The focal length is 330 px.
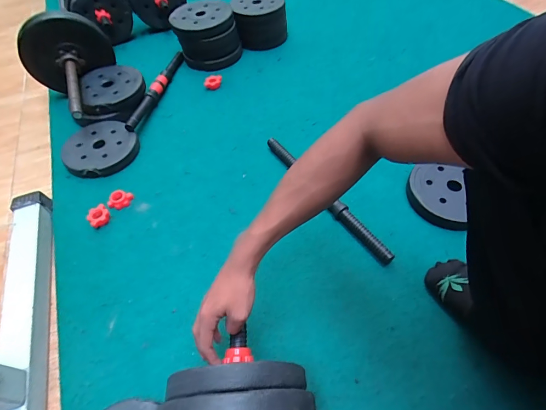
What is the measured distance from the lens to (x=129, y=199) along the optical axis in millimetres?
728

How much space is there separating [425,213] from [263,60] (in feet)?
2.263

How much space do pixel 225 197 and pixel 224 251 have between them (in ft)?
0.422

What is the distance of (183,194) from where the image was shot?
741 mm

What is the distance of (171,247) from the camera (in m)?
0.672

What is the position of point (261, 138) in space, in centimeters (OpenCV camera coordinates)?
(-2.8, -17.0, 85.0)

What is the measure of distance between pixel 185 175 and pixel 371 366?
21.94 inches

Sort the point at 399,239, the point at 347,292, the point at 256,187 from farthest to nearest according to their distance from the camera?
1. the point at 256,187
2. the point at 399,239
3. the point at 347,292

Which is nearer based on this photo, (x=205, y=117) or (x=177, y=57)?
(x=205, y=117)

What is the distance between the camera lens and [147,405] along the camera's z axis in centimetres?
49.0

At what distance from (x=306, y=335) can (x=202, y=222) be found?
307mm

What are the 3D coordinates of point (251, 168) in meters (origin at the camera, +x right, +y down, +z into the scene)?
(-0.050, -0.087, 0.799)

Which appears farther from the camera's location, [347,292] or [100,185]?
[100,185]

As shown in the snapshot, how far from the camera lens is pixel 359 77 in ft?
3.296

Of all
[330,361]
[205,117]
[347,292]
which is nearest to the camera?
[330,361]

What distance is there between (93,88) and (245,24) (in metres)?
0.462

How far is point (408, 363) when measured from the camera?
52.3 centimetres

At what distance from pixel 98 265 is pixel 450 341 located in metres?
0.654

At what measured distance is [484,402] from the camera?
1.573ft

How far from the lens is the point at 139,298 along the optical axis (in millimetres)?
616

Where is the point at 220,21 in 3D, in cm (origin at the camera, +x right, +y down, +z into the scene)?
(-14.4, -50.8, 92.0)

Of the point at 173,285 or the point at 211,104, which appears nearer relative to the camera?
the point at 173,285

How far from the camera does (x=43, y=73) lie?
2.877 feet
